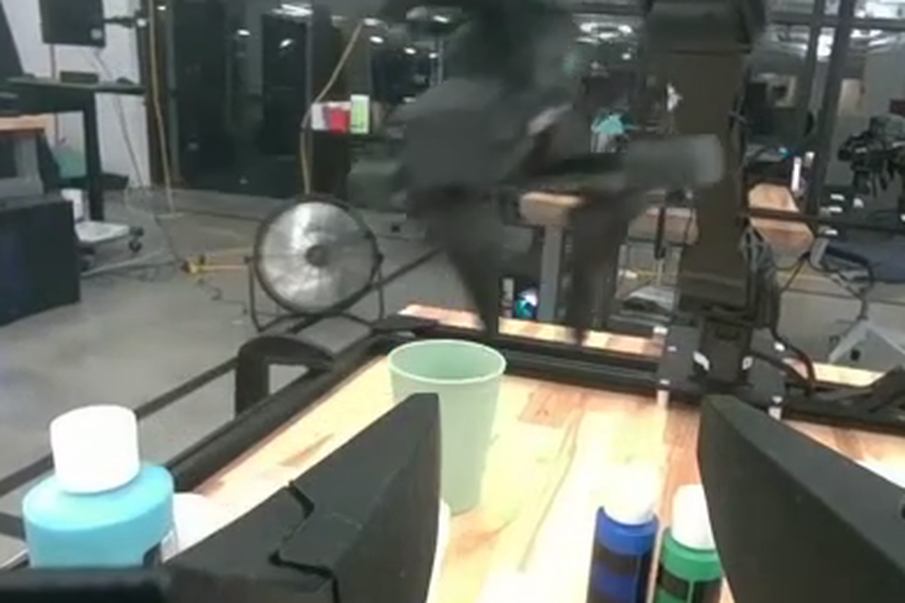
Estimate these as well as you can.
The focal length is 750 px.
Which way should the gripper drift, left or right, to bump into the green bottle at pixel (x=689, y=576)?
Right.
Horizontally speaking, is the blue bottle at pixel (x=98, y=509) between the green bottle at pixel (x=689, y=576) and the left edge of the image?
Yes.
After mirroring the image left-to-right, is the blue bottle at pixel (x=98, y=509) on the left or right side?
Right.
